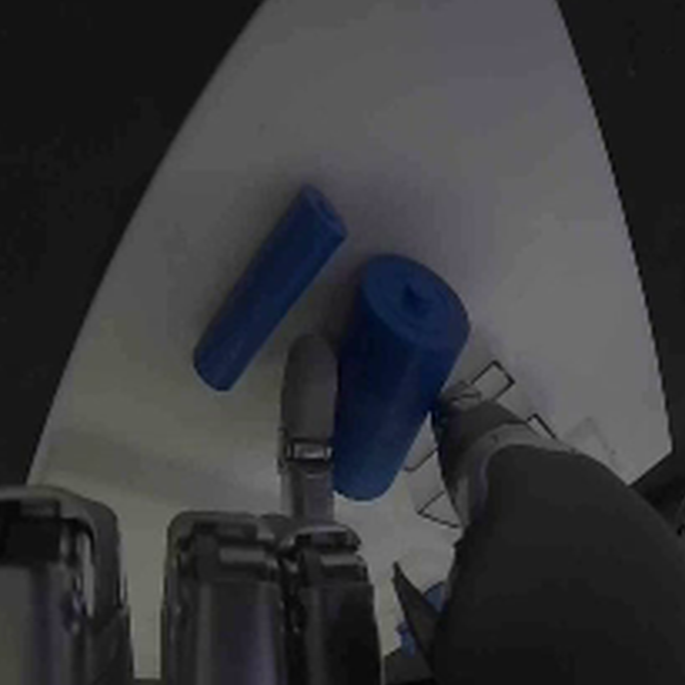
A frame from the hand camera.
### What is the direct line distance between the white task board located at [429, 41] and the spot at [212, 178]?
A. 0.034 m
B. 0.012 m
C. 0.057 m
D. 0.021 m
C

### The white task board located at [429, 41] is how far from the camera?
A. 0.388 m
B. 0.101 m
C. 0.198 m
B

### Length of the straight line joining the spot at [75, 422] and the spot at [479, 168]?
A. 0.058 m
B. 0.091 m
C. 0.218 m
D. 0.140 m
D

